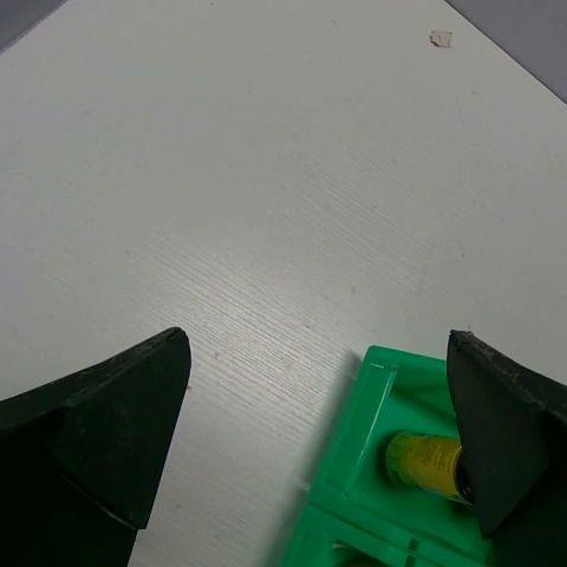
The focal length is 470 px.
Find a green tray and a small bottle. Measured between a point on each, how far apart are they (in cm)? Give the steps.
Green tray: pixel (390, 375), depth ≈ 34.2 cm
Small bottle: pixel (421, 461), depth ≈ 31.3 cm
Difference across the image ≈ 5.6 cm
Depth difference = 34.2 - 31.3 = 2.9 cm
Straight-line distance = √(difference across the image² + depth difference²) = √(5.6² + 2.9²) = 6.3 cm
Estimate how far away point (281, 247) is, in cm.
37.8
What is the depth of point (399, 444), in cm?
34.6
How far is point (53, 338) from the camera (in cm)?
30.8
